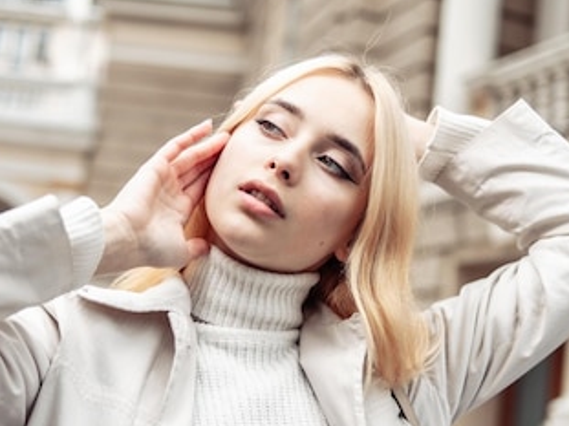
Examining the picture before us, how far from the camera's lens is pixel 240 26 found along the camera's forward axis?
18.9m

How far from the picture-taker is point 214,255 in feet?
5.54

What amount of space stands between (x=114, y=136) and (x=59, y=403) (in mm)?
17488

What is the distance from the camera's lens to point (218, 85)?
744 inches

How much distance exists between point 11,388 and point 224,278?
388 millimetres

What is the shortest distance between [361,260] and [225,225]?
225 mm

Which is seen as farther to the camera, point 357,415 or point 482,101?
point 482,101

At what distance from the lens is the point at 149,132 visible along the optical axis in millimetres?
18637

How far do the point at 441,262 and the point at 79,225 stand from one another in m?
8.11

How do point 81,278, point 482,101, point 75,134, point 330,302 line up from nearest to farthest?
point 81,278 → point 330,302 → point 482,101 → point 75,134

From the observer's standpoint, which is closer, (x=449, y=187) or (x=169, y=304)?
(x=169, y=304)

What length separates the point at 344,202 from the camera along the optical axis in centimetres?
168

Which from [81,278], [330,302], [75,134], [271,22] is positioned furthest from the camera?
[75,134]

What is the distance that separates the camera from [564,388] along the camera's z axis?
26.3ft

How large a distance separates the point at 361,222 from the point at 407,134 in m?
0.16

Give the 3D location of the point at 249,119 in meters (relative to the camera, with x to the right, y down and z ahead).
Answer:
(-0.05, -0.15, 1.74)

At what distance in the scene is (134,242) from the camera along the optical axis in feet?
5.09

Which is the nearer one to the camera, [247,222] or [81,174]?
[247,222]

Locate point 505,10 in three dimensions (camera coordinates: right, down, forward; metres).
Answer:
(2.02, -1.86, 10.34)

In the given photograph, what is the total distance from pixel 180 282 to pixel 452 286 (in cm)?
790

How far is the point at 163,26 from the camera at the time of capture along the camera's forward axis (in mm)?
19033

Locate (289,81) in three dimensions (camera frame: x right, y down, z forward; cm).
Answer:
(1, -21, 177)

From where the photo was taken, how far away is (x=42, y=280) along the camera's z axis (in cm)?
140
